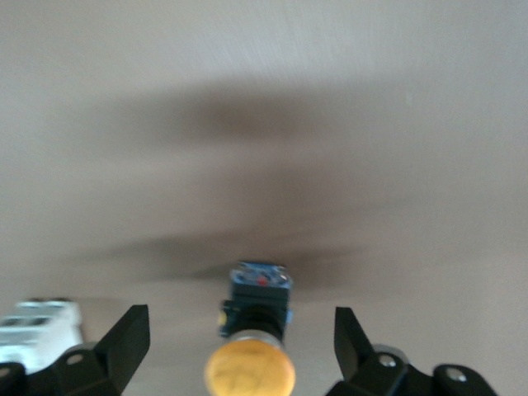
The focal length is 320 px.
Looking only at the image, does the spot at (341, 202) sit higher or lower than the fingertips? higher
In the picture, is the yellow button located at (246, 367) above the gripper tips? no
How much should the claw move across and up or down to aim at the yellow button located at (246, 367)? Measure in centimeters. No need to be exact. 0 to the right, 1 down
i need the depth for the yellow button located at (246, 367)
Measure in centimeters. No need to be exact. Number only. 14
